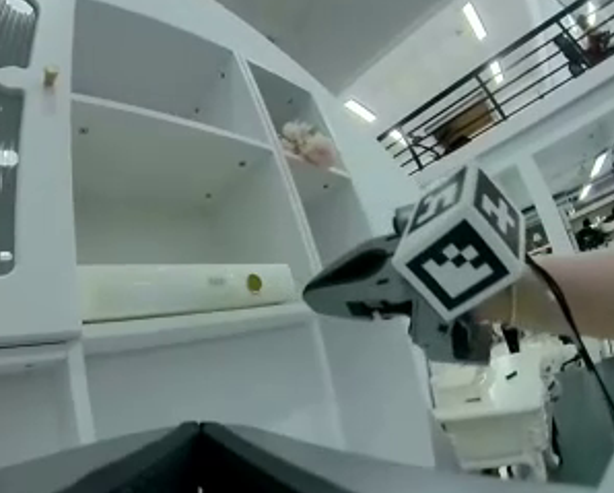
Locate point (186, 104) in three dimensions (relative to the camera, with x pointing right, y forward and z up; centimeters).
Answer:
(-29.0, 73.3, 37.9)

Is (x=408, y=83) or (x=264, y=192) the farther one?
(x=408, y=83)

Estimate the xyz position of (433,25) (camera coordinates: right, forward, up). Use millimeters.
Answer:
(2395, 4996, 3697)

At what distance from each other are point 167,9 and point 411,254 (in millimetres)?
1364

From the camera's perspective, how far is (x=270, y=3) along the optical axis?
4.02 m

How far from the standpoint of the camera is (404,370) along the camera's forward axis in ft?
2.41

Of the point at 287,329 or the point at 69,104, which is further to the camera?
the point at 287,329

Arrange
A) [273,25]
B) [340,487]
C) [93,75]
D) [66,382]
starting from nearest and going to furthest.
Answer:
1. [340,487]
2. [66,382]
3. [93,75]
4. [273,25]

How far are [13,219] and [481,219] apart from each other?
37.5 cm

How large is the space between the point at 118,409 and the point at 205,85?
2.482 feet

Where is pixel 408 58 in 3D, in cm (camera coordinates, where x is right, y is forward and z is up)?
(198.4, 542.1, 329.0)

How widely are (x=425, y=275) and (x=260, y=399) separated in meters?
0.55

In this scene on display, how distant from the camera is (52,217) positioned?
230 mm

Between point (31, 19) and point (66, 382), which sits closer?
point (66, 382)

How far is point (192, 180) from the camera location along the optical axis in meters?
0.59

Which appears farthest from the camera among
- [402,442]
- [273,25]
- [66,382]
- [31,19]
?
[273,25]

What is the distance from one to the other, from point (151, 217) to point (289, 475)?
0.61m

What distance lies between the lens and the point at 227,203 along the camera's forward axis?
684 mm

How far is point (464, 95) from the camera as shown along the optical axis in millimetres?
4649

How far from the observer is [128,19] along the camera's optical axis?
1.570 feet

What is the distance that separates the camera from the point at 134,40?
52.1 cm

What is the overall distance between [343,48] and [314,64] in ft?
1.83

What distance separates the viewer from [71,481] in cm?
4.8
